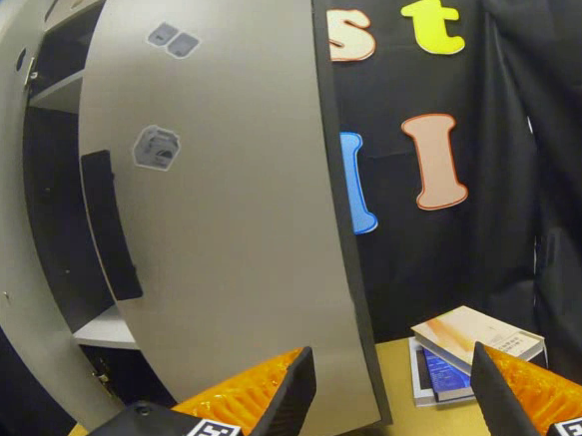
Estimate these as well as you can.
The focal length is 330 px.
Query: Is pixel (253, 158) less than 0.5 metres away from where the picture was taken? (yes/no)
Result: yes
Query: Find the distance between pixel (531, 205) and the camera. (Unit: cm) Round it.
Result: Looks like 72 centimetres.
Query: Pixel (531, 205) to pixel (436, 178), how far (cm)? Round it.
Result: About 31 centimetres apart.
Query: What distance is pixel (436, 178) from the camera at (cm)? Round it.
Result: The depth is 79 centimetres.
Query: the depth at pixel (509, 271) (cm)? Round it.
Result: I'd estimate 77 centimetres.
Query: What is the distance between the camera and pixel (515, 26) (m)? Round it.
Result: Looks like 0.61 metres.
